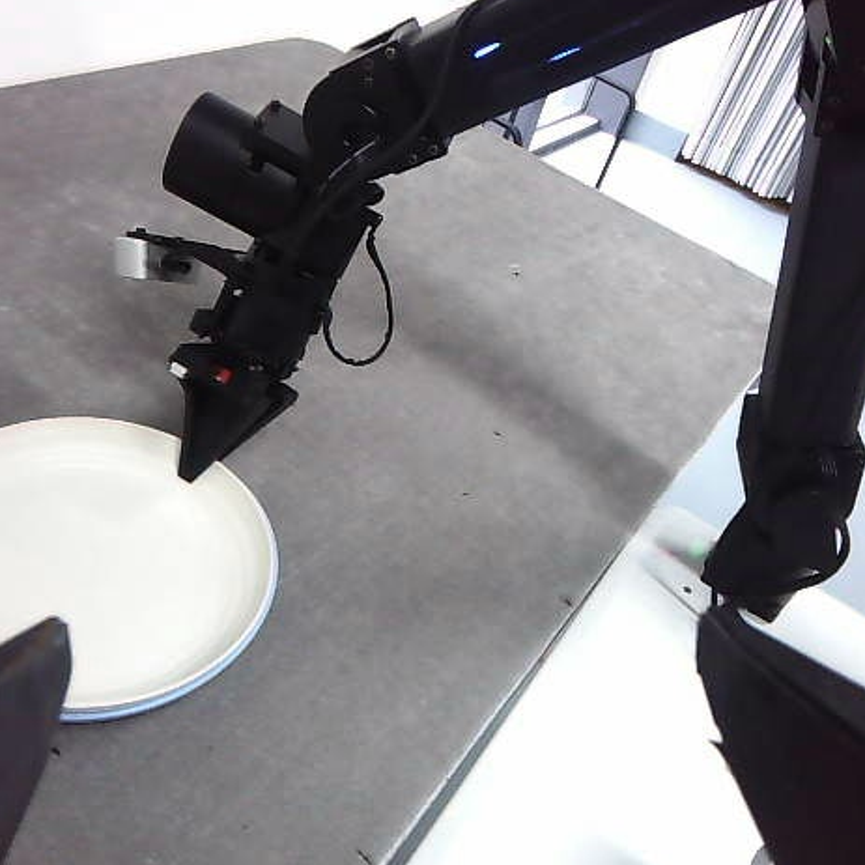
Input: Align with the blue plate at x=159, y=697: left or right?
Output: The blue plate at x=159, y=697? left.
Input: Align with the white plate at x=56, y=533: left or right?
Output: The white plate at x=56, y=533? left.
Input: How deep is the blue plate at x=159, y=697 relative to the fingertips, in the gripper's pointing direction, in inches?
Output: About 10.1 in.
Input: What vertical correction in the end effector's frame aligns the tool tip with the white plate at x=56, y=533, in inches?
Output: Move 6.3 in down.
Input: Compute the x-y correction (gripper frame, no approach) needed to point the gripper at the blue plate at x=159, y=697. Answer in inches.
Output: It's 4.7 in left and 8.3 in down in the gripper's frame.
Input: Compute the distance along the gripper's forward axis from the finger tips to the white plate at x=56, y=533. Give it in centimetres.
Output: Something like 34.5 cm.
